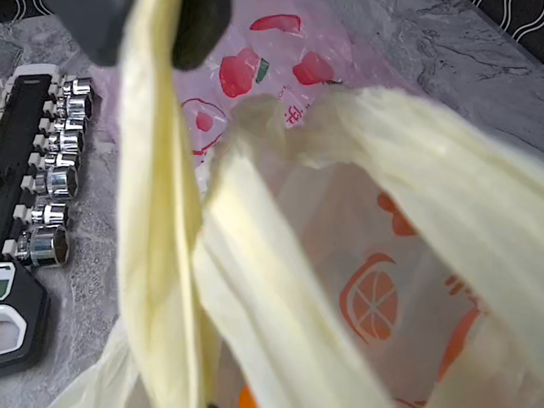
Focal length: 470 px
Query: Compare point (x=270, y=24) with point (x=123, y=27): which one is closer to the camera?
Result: point (x=123, y=27)
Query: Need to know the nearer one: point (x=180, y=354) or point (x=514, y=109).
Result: point (x=180, y=354)
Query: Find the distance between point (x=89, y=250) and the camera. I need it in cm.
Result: about 39.0 centimetres
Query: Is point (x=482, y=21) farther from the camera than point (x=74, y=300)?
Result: yes
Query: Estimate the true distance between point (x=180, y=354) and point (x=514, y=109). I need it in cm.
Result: about 57.6 centimetres
